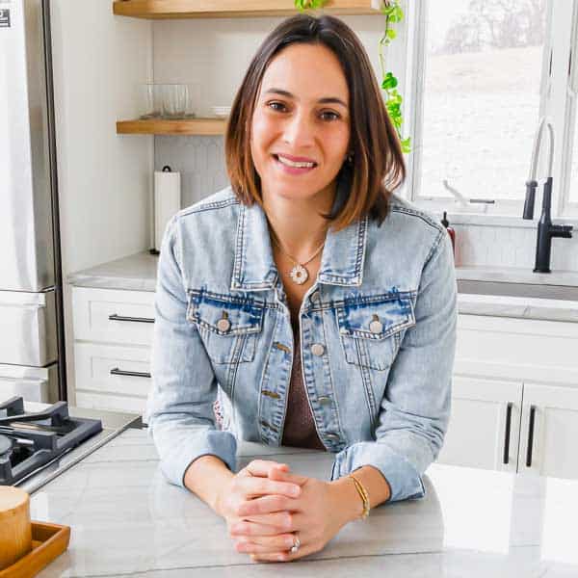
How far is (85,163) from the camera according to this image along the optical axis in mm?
2992

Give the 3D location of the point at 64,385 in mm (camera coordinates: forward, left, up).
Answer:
(3014, 845, -364)

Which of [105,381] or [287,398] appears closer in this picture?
[287,398]

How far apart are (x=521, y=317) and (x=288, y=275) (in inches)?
50.6

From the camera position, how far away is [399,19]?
10.0ft

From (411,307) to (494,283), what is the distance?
1.76 m

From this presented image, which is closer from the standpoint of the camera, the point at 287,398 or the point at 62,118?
the point at 287,398

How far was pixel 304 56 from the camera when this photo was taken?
132cm

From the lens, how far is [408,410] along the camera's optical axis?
1.35 meters

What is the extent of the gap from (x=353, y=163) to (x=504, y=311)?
49.1 inches

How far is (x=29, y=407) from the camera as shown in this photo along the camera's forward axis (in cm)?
154

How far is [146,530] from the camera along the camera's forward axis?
1.06 m

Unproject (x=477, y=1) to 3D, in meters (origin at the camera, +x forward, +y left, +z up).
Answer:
(3.16, -0.74, 1.13)

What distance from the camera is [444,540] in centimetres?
105

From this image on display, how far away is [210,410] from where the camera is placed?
4.68 feet

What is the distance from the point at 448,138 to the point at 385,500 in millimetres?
2358

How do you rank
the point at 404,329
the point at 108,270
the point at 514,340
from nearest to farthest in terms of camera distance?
the point at 404,329
the point at 514,340
the point at 108,270

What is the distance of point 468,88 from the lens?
3225 mm

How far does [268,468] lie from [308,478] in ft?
0.21

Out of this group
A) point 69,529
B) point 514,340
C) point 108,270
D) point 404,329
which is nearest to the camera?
point 69,529

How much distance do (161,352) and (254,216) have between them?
11.5 inches

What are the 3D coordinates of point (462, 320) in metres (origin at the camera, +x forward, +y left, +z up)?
(2.57, -0.56, -0.10)

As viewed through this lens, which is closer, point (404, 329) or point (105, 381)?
point (404, 329)
